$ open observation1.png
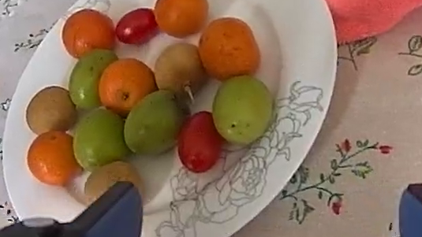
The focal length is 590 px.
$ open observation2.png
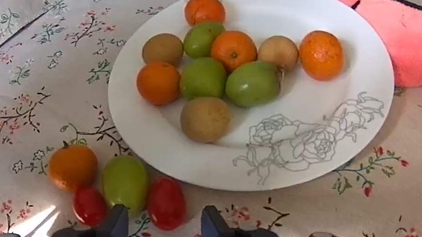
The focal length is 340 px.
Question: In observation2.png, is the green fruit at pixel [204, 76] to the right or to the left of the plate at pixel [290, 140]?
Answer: left

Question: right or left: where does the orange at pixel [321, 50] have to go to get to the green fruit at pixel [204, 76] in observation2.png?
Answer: left

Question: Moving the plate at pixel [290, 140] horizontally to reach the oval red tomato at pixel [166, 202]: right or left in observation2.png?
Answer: left

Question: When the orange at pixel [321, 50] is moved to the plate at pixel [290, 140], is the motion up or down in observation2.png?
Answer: down

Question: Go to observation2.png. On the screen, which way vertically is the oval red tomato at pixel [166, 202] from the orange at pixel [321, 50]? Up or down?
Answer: down

